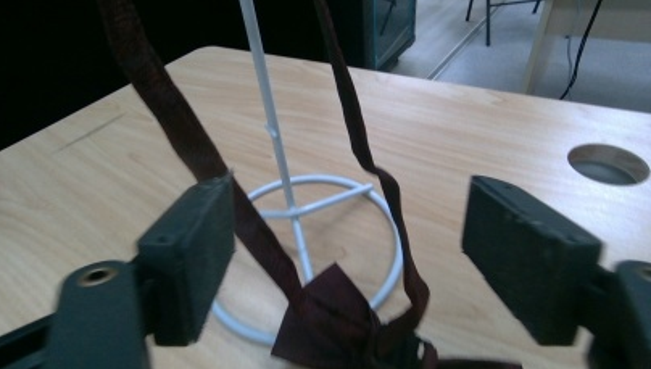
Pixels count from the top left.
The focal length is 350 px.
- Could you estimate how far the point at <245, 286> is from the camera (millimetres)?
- 220 millimetres.
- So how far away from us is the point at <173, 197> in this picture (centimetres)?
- 29.2 centimetres.
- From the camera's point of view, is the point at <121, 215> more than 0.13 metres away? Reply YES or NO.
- YES.
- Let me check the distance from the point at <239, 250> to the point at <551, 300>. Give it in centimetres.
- 20.3 centimetres.
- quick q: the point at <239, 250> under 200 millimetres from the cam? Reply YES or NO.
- NO.
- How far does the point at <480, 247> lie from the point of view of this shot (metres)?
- 0.092 metres.
